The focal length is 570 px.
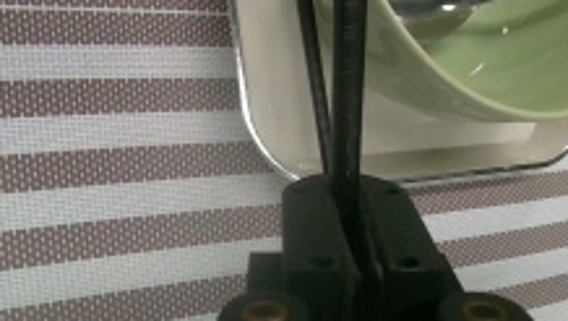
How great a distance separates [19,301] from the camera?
163 millimetres

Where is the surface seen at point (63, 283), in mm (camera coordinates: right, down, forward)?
(-66, 37, 168)

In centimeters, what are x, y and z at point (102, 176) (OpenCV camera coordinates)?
(-5.7, 0.5, 17.7)

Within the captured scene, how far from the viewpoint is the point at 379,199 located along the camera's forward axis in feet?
0.325

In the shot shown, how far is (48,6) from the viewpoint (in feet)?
0.586

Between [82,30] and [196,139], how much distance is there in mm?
50

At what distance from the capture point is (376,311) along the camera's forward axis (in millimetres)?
81

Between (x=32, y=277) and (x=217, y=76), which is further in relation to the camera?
(x=217, y=76)

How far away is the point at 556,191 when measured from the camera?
0.253 meters

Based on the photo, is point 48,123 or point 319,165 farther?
point 319,165

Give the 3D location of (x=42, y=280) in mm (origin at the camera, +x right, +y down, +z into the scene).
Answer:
(-72, 36, 166)

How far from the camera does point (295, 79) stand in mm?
205

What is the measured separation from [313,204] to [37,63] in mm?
117

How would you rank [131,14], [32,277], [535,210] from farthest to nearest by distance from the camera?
[535,210] > [131,14] > [32,277]

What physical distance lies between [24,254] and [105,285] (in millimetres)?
25

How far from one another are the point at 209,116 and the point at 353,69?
10.5 cm

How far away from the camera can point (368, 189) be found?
0.106 m

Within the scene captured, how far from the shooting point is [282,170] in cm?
18.4

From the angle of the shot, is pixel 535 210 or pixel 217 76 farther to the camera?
pixel 535 210

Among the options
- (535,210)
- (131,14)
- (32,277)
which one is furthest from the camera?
(535,210)

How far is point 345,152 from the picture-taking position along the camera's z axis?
0.332 feet

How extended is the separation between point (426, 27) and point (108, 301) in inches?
5.50
